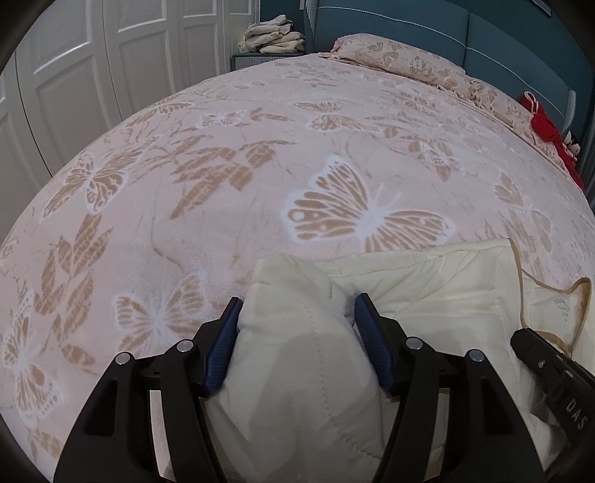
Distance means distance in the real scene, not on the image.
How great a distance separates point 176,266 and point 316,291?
0.08 metres

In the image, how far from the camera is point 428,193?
7.17 inches

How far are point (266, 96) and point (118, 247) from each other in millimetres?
316

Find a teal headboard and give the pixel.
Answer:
(483, 29)

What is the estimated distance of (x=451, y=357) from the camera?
6.4cm

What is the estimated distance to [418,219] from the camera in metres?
0.16

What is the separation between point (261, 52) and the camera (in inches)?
40.37

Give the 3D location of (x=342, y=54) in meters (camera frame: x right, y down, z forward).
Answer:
(0.195, -0.807, 0.732)

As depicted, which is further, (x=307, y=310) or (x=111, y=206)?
(x=111, y=206)

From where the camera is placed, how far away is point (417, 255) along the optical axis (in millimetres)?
126

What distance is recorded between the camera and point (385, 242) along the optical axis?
5.62 inches

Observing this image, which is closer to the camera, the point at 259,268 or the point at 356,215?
the point at 259,268

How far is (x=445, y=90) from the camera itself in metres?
0.65

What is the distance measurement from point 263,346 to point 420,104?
22.30 inches

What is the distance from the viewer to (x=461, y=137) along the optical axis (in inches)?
11.99

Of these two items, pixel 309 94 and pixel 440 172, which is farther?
pixel 309 94

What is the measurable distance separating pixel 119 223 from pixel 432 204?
10.08 inches

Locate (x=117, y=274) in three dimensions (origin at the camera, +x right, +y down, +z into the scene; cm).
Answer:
(-11.4, 2.1, 11.1)
